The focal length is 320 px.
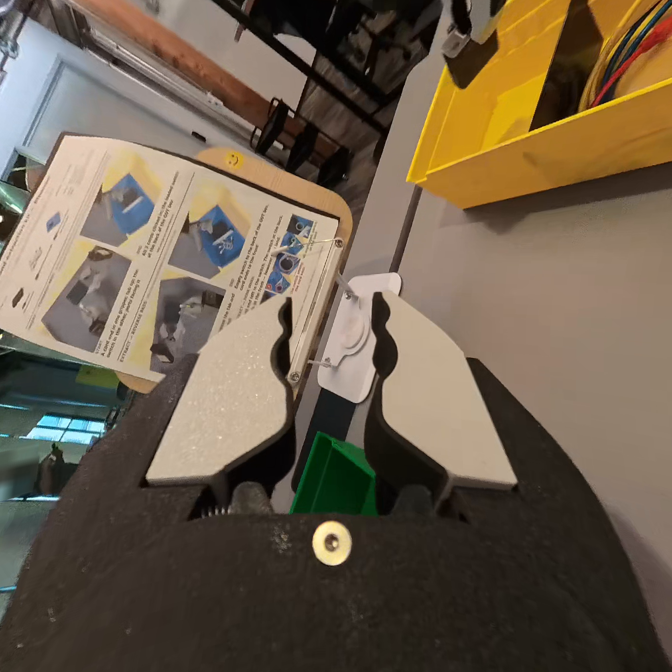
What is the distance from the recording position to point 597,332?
28.7 centimetres

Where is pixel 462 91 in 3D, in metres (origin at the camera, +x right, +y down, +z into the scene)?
(0.177, -0.345, 0.431)

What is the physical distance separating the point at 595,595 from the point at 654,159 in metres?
0.38

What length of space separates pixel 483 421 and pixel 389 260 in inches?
20.55

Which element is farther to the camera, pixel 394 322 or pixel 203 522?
pixel 394 322

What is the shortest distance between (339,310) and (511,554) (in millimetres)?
599

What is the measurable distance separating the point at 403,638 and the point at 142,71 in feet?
17.24

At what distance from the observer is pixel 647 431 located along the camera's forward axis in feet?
0.80

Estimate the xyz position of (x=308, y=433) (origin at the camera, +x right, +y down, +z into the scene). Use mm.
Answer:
(-52, 179, 613)

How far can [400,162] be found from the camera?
24.97 inches

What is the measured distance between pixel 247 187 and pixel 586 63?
42.1cm

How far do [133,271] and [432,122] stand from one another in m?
0.44

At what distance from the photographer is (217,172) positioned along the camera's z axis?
418 mm

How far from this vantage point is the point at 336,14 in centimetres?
226.6

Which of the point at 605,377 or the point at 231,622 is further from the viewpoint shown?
the point at 605,377

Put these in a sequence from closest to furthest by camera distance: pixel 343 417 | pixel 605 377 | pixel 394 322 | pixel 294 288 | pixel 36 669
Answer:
pixel 36 669 → pixel 394 322 → pixel 605 377 → pixel 294 288 → pixel 343 417

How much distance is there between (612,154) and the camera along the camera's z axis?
27.8cm

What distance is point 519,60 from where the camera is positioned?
1.323ft

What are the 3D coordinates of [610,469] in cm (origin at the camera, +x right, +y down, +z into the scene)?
(21.3, 10.2, 25.6)

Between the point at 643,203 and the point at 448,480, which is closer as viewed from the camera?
the point at 448,480

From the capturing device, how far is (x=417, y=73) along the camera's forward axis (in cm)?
68.6

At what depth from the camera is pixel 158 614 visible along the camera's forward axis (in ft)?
0.14

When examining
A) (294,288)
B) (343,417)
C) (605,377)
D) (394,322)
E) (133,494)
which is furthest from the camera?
(343,417)
